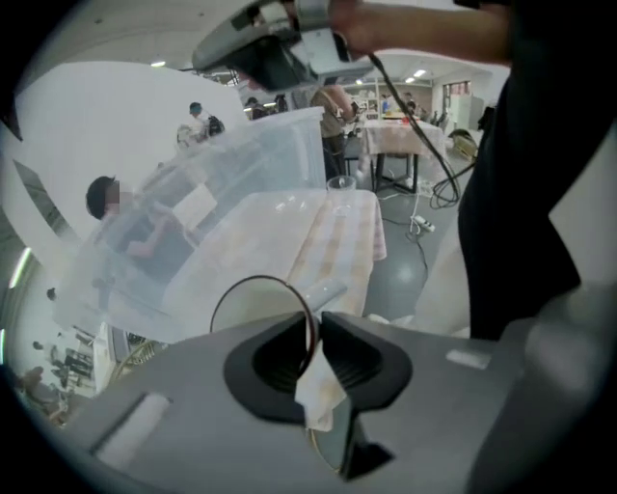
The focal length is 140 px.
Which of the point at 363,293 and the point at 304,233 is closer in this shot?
the point at 363,293

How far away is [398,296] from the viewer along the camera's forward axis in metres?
0.839

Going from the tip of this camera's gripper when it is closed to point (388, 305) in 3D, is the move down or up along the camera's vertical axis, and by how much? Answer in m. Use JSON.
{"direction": "down", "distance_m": 0.356}

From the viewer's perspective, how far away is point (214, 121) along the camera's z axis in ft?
5.524

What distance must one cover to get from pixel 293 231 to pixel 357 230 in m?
0.197

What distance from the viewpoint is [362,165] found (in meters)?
1.352

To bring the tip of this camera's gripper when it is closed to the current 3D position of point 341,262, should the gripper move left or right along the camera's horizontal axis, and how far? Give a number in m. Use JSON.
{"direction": "right", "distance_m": 0.068}

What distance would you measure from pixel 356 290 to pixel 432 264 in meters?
1.043

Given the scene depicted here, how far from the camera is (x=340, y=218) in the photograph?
1.448 ft

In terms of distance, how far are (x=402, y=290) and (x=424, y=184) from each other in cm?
160.4

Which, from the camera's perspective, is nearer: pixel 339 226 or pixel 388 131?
pixel 339 226

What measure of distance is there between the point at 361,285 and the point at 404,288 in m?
0.814

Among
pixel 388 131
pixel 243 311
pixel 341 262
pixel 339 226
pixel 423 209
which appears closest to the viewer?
pixel 243 311

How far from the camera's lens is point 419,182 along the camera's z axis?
1630 millimetres

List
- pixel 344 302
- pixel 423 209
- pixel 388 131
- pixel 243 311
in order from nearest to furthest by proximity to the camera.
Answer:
pixel 243 311 → pixel 344 302 → pixel 388 131 → pixel 423 209

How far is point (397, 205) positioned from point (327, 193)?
1.265 m

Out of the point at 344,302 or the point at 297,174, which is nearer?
the point at 344,302

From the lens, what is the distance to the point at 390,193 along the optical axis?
1612mm

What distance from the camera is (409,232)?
3.810 ft

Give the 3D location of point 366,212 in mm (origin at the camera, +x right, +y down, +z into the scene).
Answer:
(178, -91, 431)

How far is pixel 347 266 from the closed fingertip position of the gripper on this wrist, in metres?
0.232

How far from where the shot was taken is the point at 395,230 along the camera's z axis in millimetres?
1214

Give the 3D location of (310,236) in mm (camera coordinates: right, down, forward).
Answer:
(3, -14, 425)

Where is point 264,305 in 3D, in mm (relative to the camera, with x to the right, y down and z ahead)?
(-37, 52, 111)

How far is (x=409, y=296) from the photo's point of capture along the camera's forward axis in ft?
2.684

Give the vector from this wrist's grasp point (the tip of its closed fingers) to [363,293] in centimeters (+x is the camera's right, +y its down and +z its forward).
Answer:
(10.6, 5.7, 17.7)

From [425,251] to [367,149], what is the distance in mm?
1060
